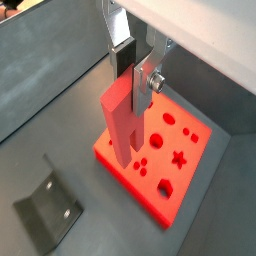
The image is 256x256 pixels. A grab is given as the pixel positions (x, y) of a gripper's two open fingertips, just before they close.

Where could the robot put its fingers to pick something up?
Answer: [[53, 181], [63, 171]]

